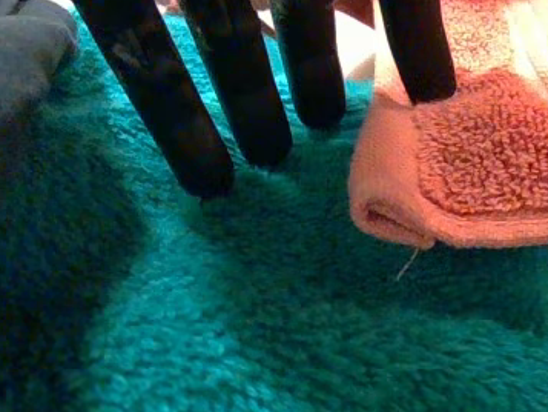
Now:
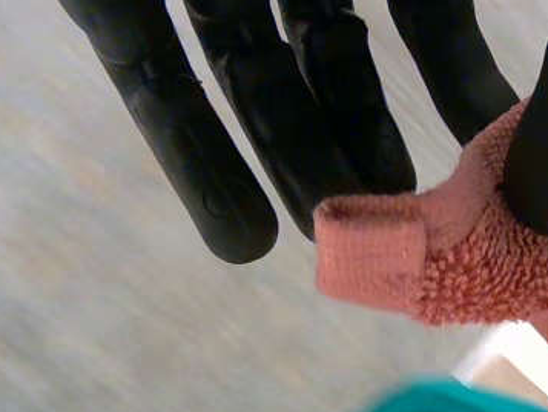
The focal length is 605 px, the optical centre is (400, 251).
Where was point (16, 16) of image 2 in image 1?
out of view
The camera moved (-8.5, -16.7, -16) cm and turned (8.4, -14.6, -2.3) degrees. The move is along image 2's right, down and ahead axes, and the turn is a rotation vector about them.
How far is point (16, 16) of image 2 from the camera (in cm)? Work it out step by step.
In image 1: out of view, so can't triangulate
Depth by eye ~ 58.1 cm
